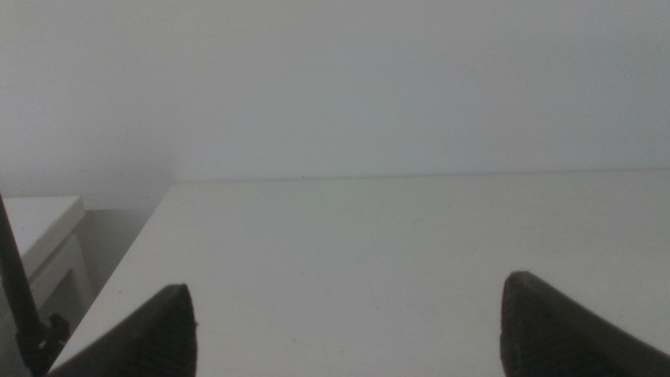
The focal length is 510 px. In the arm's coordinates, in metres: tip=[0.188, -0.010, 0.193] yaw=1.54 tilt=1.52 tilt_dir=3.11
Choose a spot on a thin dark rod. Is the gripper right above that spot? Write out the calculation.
Thin dark rod: at (2, 247)
Spot straight below the gripper: below the image
Offset right in the image ≈ -0.287 m
Offset up in the image ≈ 0.280 m
Image right, in the arm's axes = (cos(yaw), sin(yaw)) = (cos(1.54), sin(1.54)) = (0.031, 1.000)
Image up, in the arm's axes = (-sin(yaw), cos(yaw)) = (-1.000, 0.031)
Move = offset right × image right + offset up × image up = -0.287 × (0.031, 1.000) + 0.280 × (-1.000, 0.031) = (-0.289, -0.278) m
Goal = tip + move = (0.188, -0.010) + (-0.289, -0.278) = (-0.101, -0.288) m
Length of the move = √((-0.289)² + (-0.278)²) = 0.401 m
Lined up (within 0.02 m)? 0.401 ≥ 0.02, so no
